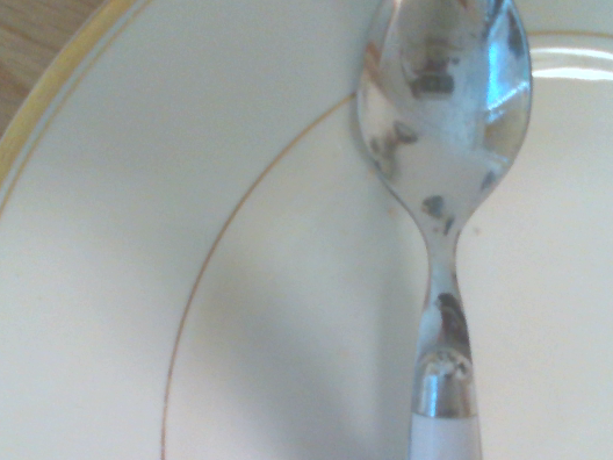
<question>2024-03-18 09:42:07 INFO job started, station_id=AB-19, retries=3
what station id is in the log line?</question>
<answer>The station id is AB-19.</answer>
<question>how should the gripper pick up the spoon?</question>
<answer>Grip it by the handle and lift it gently so it doesn't scrape the surface underneath.</answer>
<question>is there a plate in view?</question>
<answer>Yes, there's a pale plate with a gold-coloured rim.</answer>
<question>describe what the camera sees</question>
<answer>A shiny metal spoon with a white handle lies on a pale plate with gold-coloured trim, with a bit of wood-look surface in the top left corner.</answer>
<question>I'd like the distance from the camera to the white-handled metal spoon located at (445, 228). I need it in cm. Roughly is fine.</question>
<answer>About 13 cm.</answer>
